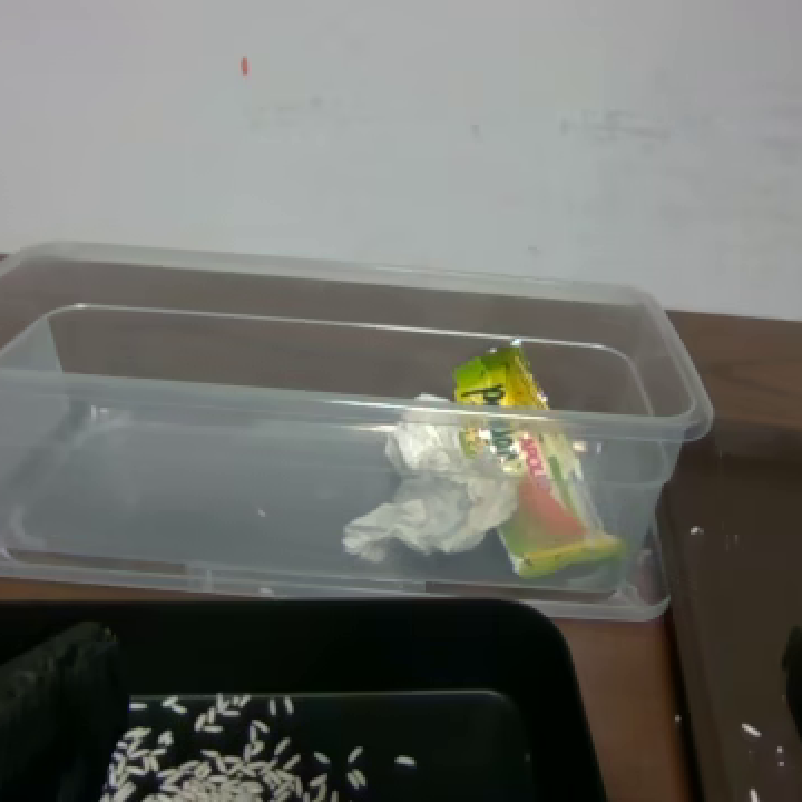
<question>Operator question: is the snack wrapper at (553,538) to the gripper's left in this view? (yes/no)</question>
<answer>no</answer>
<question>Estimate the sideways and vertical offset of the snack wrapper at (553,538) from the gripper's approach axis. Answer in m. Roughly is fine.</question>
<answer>right by 0.04, then down by 0.11</answer>
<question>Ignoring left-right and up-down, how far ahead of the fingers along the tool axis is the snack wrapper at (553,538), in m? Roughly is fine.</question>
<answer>0.18</answer>
